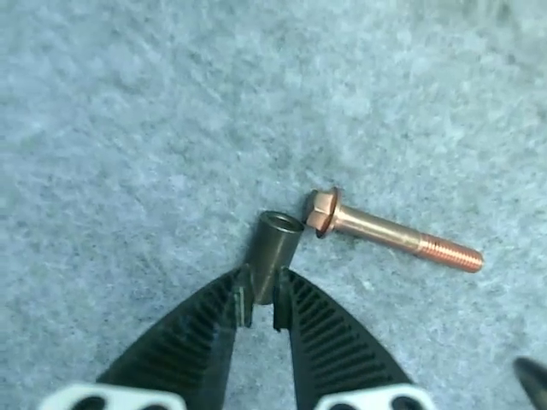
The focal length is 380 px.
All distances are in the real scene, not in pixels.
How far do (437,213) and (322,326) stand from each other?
0.084 metres

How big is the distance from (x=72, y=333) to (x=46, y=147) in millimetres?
85

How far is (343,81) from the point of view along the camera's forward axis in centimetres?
14.4

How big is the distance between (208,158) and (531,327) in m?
0.159

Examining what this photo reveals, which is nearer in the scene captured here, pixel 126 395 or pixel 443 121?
pixel 126 395

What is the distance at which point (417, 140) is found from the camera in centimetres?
15.0

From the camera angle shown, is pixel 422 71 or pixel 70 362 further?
pixel 70 362

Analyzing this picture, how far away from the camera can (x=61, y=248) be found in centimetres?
16.6

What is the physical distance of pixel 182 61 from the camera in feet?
0.471

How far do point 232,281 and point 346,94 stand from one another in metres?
0.082

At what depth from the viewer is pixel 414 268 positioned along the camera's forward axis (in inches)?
6.48

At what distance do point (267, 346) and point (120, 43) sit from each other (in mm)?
139

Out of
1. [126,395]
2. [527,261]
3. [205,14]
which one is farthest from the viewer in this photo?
[527,261]

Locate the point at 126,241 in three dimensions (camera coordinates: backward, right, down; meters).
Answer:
(-0.164, -0.066, 0.015)

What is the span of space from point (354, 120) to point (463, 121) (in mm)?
42

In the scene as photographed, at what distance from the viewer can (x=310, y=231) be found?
0.161m

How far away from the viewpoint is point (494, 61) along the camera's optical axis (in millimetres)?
141

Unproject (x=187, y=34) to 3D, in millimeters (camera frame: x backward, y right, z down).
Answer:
(-141, -35, -62)

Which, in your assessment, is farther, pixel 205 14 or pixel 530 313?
pixel 530 313

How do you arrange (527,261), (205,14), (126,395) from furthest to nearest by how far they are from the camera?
(527,261), (205,14), (126,395)

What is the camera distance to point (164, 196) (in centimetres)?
15.8

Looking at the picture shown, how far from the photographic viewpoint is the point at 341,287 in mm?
168

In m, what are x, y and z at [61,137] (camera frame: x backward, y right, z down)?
(-0.153, -0.088, -0.027)
